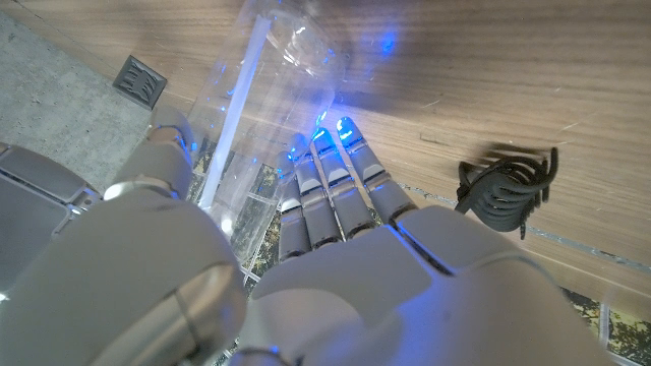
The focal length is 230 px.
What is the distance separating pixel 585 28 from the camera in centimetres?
8.1

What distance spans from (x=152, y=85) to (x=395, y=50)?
391 millimetres

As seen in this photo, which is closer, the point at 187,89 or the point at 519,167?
the point at 519,167

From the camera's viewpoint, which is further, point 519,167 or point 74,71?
point 74,71

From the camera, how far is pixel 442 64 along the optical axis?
0.386ft

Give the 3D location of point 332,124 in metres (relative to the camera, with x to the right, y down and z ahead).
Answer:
(0.012, -0.061, 0.238)

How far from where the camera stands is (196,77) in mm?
300

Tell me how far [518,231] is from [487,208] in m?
0.152

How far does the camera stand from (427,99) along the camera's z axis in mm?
144

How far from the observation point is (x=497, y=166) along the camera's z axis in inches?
5.81

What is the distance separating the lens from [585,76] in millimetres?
94

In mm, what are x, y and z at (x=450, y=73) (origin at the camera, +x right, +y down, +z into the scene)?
(69, -56, 121)

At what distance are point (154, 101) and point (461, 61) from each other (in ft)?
1.406

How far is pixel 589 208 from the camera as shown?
0.557ft

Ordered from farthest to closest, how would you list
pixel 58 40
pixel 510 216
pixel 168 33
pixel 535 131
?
pixel 58 40, pixel 168 33, pixel 510 216, pixel 535 131

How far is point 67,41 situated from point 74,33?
0.102 meters

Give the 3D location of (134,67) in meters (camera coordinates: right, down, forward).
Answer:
(-0.275, -0.164, 0.338)

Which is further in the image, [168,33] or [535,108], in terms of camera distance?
[168,33]

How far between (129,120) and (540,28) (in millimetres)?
882

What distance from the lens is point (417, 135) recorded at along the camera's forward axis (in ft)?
0.611

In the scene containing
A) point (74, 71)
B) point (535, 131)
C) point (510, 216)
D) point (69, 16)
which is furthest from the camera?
point (74, 71)

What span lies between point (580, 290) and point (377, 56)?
20.56 inches

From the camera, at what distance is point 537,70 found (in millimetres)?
100
